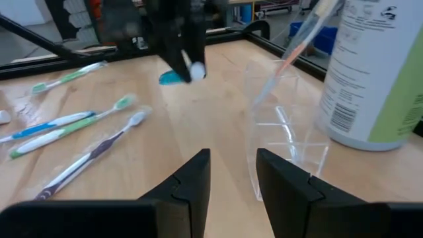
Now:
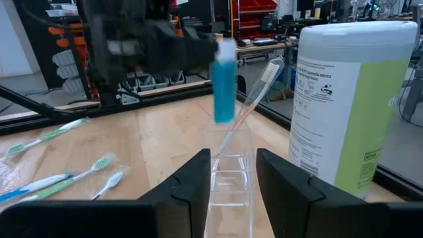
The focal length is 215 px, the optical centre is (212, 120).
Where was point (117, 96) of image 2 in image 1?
[133, 40]
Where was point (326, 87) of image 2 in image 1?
[388, 10]
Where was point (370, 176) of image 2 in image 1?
[415, 122]
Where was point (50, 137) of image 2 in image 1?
[70, 79]
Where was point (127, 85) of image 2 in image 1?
[143, 29]
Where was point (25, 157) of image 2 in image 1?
[48, 96]
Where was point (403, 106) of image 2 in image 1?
out of view
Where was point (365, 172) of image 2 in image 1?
[411, 118]
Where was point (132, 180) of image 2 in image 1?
[154, 120]
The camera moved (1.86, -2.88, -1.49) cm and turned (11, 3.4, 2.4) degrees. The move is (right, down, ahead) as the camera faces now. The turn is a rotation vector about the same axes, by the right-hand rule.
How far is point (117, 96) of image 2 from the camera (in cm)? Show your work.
Match in image 1: (133, 40)
Lens distortion: small
With the camera's turn undone = (133, 40) rotated by (-11, -3.4, -2.4) degrees = (120, 87)
Parallax in y = 87 - 96 = -9 px, too small to triangulate
Estimated depth: about 63.8 cm
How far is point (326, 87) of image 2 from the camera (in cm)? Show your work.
Match in image 1: (388, 10)
Lens distortion: small
With the camera's turn undone = (388, 10) rotated by (-11, -3.4, -2.4) degrees = (353, 55)
Parallax in y = 55 - 87 = -32 px
Pixels from centre = 55 - 120 = -65 px
Depth = (focal length * move down - pixels from centre * move ahead) / parallax = (215 * (-2.88) - (-65) * (-1.49)) / (-32) = (-619.2 - 96.85) / (-32) = -716.05 / (-32) = 22.4 cm
